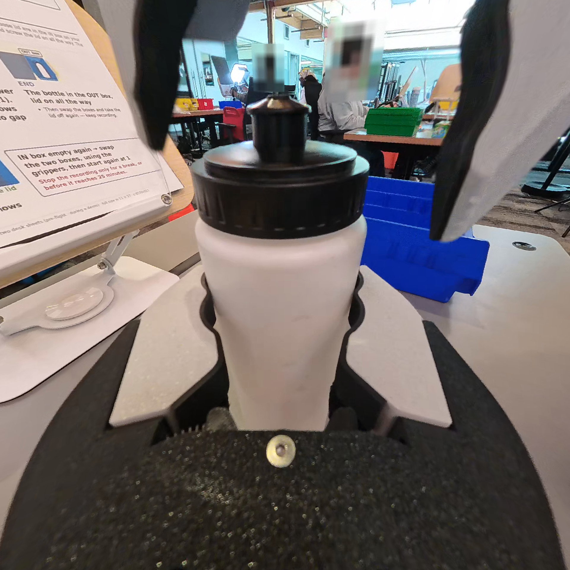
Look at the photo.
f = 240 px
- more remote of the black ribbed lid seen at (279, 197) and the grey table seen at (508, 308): The grey table
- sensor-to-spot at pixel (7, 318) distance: 298 millimetres
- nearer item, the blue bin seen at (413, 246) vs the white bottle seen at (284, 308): The white bottle
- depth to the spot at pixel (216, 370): 70 millimetres
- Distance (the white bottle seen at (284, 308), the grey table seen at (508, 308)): 379 millimetres
